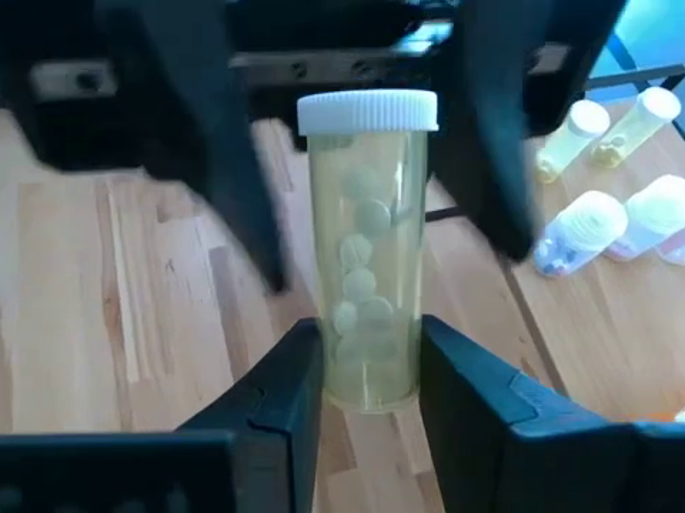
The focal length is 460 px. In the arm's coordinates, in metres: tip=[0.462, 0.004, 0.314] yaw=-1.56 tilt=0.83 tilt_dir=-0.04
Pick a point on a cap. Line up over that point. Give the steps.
Cap: pixel (343, 113)
Spot straight below the gripper: (370, 334)
Gap right in the picture ~ -0.010 m
Gap up in the picture ~ 0.030 m
Picture right, in the arm's axes = (cos(yaw), sin(yaw)) = (cos(-1.56), sin(-1.56)) = (0.011, -1.000)
Picture up, in the arm's axes = (-sin(yaw), cos(yaw)) = (1.000, 0.011)
Move = gap right * picture right + gap up * picture up = -0.010 * (0.011, -1.000) + 0.030 * (1.000, 0.011) = (0.030, 0.010) m
Target = tip + move = (0.462, 0.004) + (0.030, 0.010) = (0.492, 0.014) m
Length of the move = sqrt(0.030**2 + 0.010**2) = 0.032 m
Already lined up (within 0.02 m)? 0.032 >= 0.02, so no
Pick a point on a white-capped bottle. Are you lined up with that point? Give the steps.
White-capped bottle: pixel (664, 207)
Spot straight below the gripper: (370, 334)
Gap right in the picture ~ 0.202 m
Gap up in the picture ~ 0.121 m
Picture right, in the arm's axes = (cos(yaw), sin(yaw)) = (cos(-1.56), sin(-1.56)) = (0.011, -1.000)
Picture up, in the arm's axes = (-sin(yaw), cos(yaw)) = (1.000, 0.011)
Move = gap right * picture right + gap up * picture up = 0.202 * (0.011, -1.000) + 0.121 * (1.000, 0.011) = (0.123, -0.201) m
Target = tip + move = (0.462, 0.004) + (0.123, -0.201) = (0.585, -0.197) m
Length of the move = sqrt(0.123**2 + (-0.201)**2) = 0.236 m
Lined up (within 0.02 m)? 0.236 >= 0.02, so no
